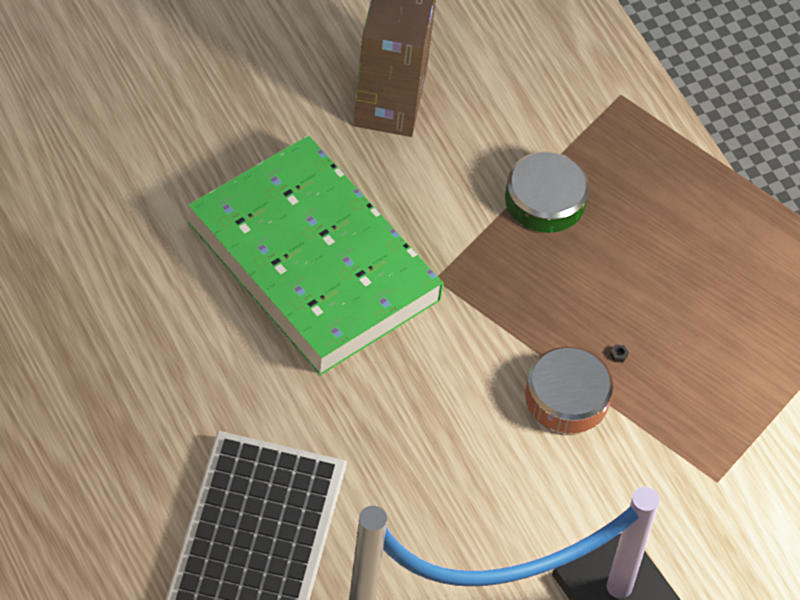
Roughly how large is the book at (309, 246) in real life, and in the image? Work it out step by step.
Physical size: about 22.9 cm
Edge pixels: (245, 172), (385, 333)
Apparent size = sqrt((385 - 245)^2 + (333 - 172)^2) = 213 px
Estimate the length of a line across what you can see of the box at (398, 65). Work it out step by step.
Physical size: about 6.9 cm
Edge pixels: (360, 60), (426, 69)
Apparent size = sqrt((426 - 360)^2 + (69 - 60)^2) = 67 px
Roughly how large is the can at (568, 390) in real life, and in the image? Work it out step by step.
Physical size: about 8.8 cm
Edge pixels: (558, 431), (579, 348)
Apparent size = sqrt((579 - 558)^2 + (431 - 348)^2) = 86 px
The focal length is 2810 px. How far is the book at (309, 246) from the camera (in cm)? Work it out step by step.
Distance = focal length * physical size / apparent size = 2810 * 22.9 / 213 = 302.1 cm
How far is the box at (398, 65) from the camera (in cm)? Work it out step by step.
Distance = focal length * physical size / apparent size = 2810 * 6.9 / 67 = 289.4 cm
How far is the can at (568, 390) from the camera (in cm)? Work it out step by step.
Distance = focal length * physical size / apparent size = 2810 * 8.8 / 86 = 287.5 cm
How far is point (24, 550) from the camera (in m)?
2.67
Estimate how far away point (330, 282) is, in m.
2.83
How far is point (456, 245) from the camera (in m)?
2.90
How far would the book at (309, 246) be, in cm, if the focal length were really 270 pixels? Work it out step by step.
Distance = focal length * physical size / apparent size = 270 * 22.9 / 213 = 29.0 cm
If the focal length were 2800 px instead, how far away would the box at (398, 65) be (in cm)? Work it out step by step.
Distance = focal length * physical size / apparent size = 2800 * 6.9 / 67 = 288.4 cm
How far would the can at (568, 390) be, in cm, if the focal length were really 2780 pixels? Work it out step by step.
Distance = focal length * physical size / apparent size = 2780 * 8.8 / 86 = 284.5 cm
